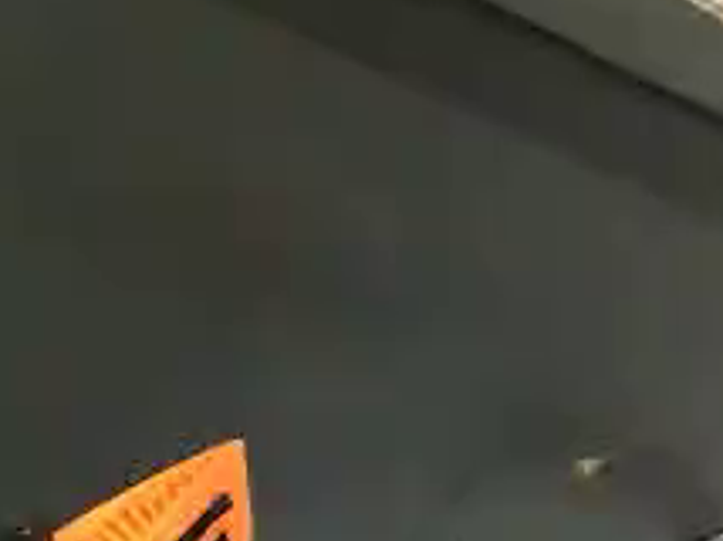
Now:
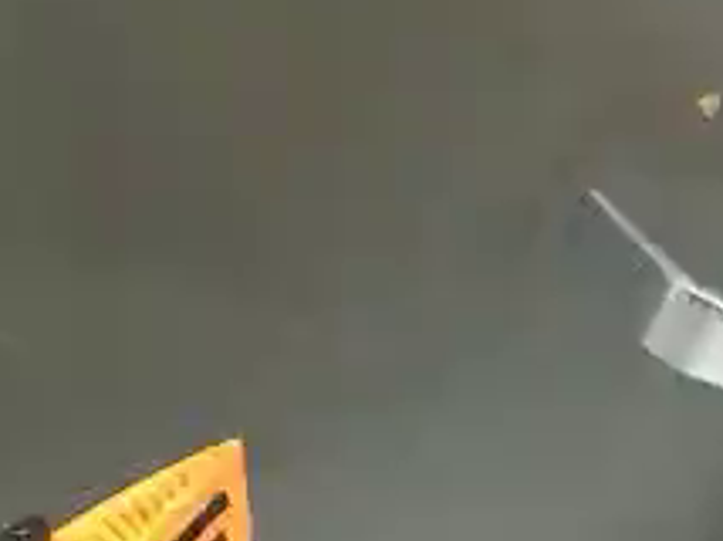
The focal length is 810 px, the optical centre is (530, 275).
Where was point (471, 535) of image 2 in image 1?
out of view
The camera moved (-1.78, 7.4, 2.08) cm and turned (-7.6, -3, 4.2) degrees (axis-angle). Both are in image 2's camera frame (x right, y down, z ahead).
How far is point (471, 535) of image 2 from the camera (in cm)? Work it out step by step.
In image 1: out of view, so can't triangulate
Depth by eye ~ 32.9 cm
